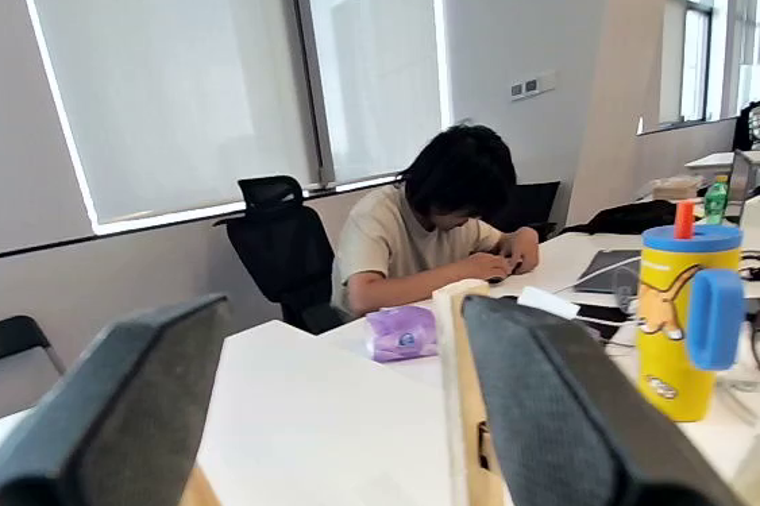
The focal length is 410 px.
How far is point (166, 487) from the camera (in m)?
0.072
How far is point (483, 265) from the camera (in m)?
0.870
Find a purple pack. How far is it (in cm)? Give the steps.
Location: (404, 331)
Opposite edges: (398, 307), (405, 359)
Apparent size = √((405 - 398)² + (359 - 307)²) = 52 px
Physical size ≈ 8.9 cm
Distance from the camera = focal length · physical size / apparent size = 410 · 8.9 / 52 = 70.2 cm
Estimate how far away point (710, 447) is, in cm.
37.2
